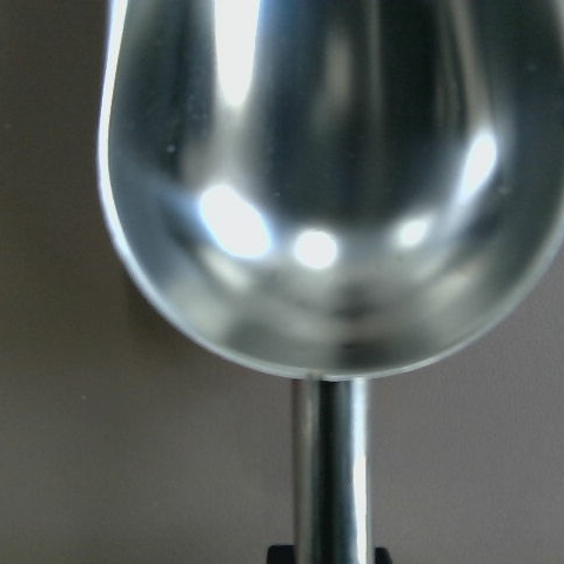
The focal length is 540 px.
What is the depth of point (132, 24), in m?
0.123
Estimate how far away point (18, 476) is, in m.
0.173
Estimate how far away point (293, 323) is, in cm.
12.0
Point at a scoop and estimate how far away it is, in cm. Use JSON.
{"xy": [341, 181], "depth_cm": 13.1}
